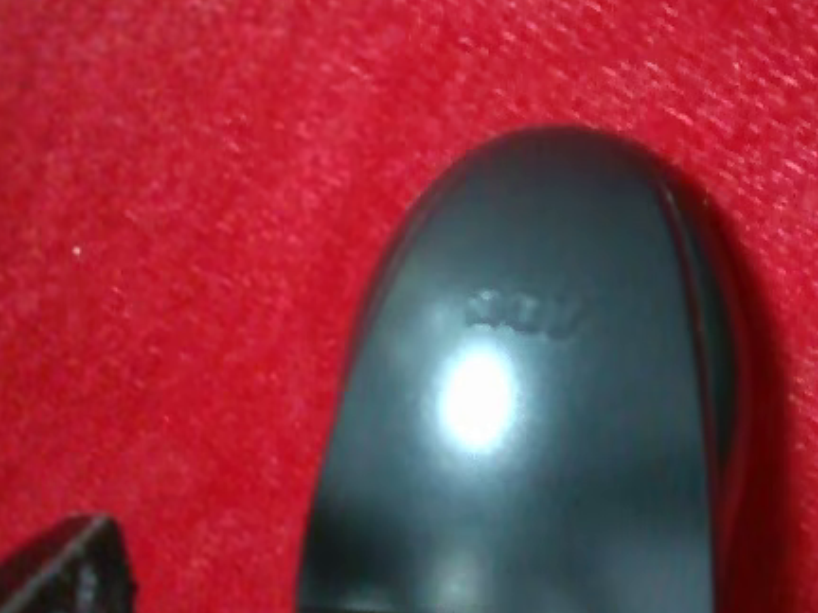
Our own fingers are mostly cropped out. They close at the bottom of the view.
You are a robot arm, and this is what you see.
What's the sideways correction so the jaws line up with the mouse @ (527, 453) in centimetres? 0.4 cm left or so.
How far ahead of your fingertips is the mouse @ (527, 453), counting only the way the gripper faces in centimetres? Looks like 2.0 cm.
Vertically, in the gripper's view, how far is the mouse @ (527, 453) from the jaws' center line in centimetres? A correction of 0.6 cm up.
